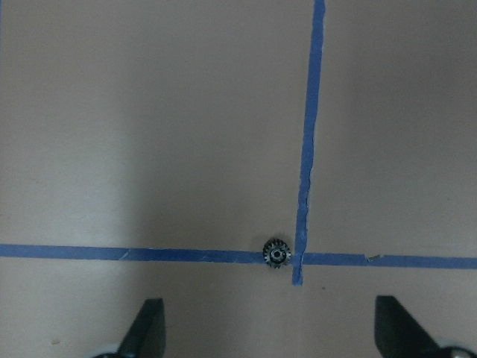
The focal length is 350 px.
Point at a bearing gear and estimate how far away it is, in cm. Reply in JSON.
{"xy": [277, 253], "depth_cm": 27.7}
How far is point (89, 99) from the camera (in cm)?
26.2
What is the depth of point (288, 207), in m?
0.279
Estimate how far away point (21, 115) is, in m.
0.259
